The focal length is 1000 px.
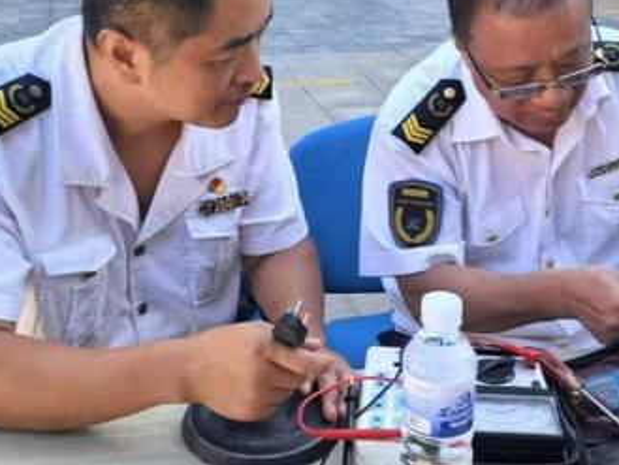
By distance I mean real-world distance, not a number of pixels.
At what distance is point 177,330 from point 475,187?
578 mm

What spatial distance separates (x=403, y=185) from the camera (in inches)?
68.8

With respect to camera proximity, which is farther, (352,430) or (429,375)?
(352,430)

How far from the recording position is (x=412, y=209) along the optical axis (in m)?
1.73

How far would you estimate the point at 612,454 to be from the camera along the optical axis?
3.95 ft

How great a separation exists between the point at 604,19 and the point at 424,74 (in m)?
5.86

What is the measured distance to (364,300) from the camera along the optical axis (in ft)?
11.2

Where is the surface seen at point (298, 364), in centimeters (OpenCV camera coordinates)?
(-1, 15, 118)

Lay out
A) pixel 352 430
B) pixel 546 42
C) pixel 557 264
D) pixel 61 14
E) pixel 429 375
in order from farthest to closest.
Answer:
pixel 61 14 → pixel 557 264 → pixel 546 42 → pixel 352 430 → pixel 429 375

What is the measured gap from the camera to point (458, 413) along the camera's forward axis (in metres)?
1.08

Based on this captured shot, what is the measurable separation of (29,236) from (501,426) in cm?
72

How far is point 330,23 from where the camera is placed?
7.40 metres

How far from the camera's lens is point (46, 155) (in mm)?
1469

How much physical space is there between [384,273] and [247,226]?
0.25m

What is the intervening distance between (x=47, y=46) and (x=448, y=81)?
69cm

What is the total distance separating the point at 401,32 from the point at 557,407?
19.8ft

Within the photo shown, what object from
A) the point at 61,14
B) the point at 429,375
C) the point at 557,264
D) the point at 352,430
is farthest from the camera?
the point at 61,14

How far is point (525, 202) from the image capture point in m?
1.79

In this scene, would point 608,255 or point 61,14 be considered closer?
point 608,255

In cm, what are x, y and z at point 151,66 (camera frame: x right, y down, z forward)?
(-22, -23, 137)

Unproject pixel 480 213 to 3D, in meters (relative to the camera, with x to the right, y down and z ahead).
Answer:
(0.31, -0.03, 1.79)

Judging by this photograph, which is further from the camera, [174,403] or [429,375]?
[174,403]

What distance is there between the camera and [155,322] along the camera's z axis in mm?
1708
